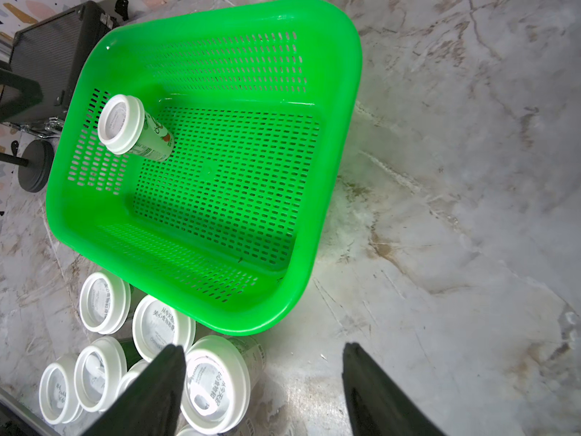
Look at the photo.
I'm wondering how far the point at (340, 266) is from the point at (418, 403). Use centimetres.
Roughly 12.4cm.

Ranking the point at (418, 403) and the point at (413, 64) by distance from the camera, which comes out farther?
The point at (413, 64).

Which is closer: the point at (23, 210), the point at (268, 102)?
The point at (268, 102).

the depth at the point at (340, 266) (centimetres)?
Roughly 26.3cm.

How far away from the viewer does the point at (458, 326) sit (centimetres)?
Roughly 22.7cm.

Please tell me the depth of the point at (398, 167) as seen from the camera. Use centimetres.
Roughly 25.9cm.

